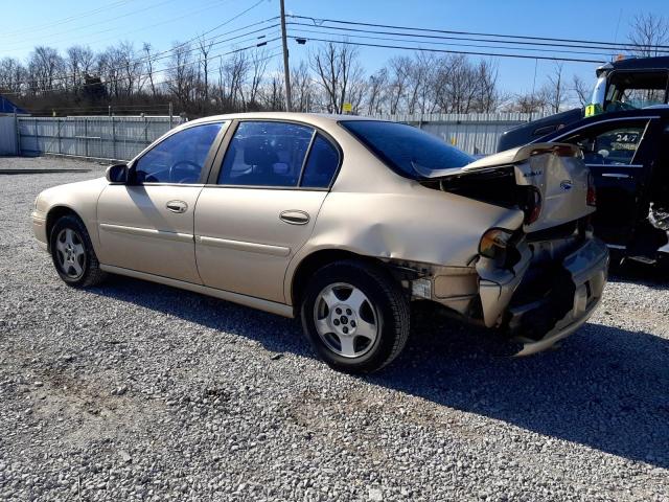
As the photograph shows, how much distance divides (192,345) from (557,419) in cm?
238

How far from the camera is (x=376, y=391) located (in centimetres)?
322

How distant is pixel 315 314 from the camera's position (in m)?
3.45

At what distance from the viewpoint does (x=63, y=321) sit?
14.0 ft

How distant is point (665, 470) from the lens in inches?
98.7

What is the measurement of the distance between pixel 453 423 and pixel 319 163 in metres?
1.77

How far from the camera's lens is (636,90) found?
966cm

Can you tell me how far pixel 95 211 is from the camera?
15.4ft

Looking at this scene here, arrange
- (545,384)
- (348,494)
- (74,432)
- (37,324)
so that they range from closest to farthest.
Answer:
(348,494) < (74,432) < (545,384) < (37,324)

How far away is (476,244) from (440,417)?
37.7 inches

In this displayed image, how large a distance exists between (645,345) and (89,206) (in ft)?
15.0

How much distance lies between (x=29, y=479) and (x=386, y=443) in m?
1.62

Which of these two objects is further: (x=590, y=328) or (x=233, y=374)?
(x=590, y=328)

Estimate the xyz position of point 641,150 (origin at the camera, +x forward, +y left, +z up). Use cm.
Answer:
(539, -303, 100)

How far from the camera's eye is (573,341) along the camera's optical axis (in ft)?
13.1

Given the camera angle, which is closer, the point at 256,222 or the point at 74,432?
the point at 74,432

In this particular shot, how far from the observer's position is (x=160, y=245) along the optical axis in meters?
4.23

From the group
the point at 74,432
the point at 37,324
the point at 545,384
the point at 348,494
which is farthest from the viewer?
the point at 37,324

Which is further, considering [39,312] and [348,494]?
[39,312]

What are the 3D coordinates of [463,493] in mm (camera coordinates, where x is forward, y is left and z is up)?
(2344, -554, -1039)

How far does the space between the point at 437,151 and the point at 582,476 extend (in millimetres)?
2319

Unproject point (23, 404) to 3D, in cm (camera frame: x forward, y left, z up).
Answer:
(304, 173, -85)

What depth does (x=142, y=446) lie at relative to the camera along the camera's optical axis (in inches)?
104
